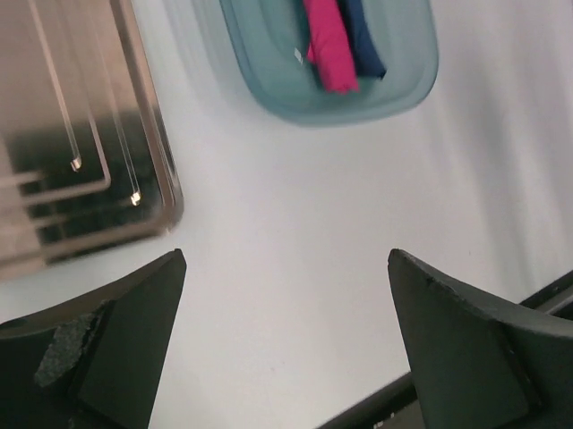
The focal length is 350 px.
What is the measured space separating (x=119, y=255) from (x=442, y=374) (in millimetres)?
333

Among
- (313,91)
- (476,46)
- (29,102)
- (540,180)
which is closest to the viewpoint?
(29,102)

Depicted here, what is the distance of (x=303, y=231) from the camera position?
16.90 inches

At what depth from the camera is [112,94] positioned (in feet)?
1.143

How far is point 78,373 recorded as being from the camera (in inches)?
2.97

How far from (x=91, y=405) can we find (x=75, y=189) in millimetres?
310

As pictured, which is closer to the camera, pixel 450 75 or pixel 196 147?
pixel 196 147

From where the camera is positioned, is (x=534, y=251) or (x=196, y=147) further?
(x=534, y=251)

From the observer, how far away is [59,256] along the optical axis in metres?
0.327

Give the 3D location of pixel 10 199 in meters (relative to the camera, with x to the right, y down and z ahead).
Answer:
(-0.255, -0.016, 0.316)

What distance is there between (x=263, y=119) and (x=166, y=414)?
13.50 inches

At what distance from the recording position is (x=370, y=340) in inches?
18.31

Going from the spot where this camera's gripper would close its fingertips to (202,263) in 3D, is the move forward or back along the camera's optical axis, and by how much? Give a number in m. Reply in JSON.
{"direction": "forward", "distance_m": 0.234}

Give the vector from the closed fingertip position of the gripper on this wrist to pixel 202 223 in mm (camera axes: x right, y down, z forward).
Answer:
(-93, -10, 234)

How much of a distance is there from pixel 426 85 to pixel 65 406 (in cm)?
44.1

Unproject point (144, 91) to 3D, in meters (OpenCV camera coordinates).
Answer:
(-0.150, -0.130, 0.360)

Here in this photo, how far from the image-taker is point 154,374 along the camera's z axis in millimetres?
117

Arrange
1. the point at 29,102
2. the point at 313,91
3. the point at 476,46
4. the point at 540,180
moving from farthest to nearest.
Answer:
the point at 540,180 > the point at 476,46 > the point at 313,91 > the point at 29,102

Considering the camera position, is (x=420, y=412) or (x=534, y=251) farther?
(x=534, y=251)

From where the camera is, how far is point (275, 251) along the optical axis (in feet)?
1.364

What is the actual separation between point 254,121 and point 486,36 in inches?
16.79

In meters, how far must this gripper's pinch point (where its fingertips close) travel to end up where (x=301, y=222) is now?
0.280

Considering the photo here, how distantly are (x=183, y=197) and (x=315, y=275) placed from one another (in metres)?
0.184

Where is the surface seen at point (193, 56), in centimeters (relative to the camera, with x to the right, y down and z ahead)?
(-10.5, -17.7, 38.3)

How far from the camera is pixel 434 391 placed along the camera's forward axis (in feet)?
0.342

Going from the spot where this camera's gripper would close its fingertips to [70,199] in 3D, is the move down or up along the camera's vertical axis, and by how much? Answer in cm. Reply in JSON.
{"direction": "up", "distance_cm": 3.5}

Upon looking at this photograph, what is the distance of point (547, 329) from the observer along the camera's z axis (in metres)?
0.070
